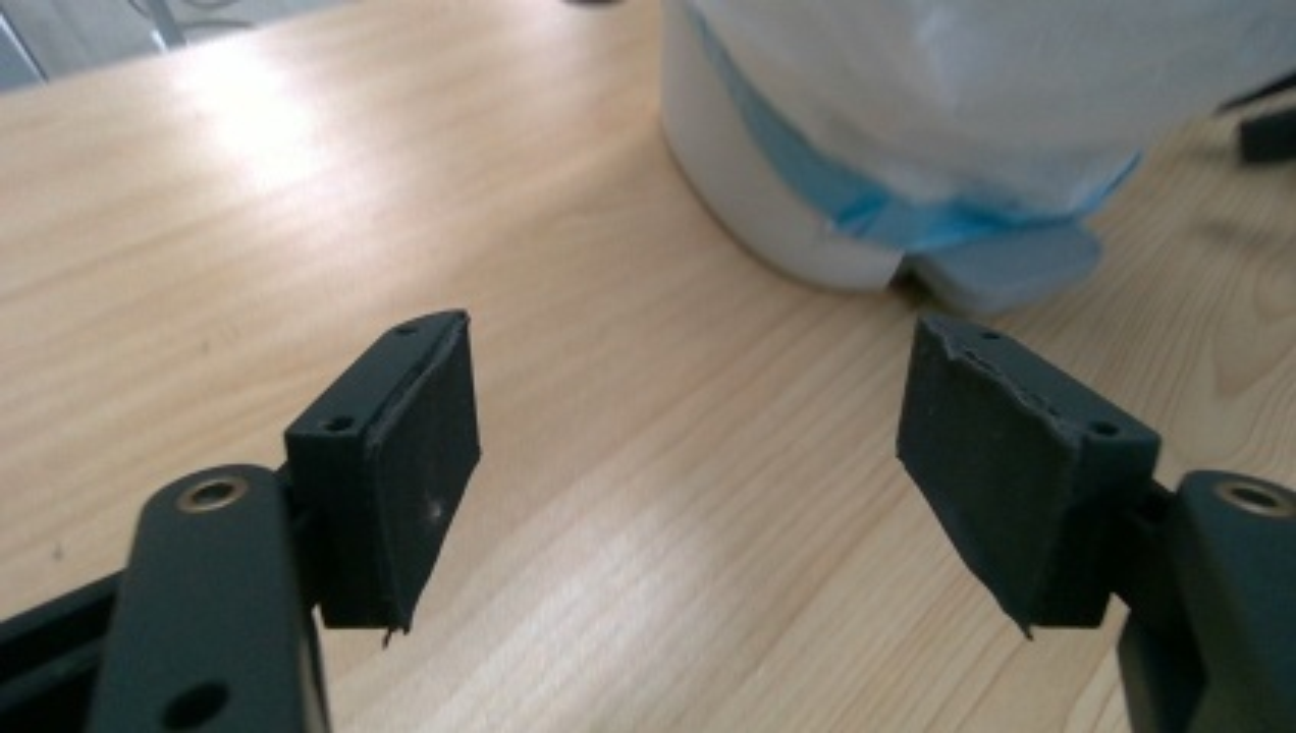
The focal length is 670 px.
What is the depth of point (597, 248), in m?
0.281
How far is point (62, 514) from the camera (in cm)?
19.8
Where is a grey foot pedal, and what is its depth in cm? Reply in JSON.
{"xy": [1013, 267], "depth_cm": 23.8}
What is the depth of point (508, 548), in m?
0.197
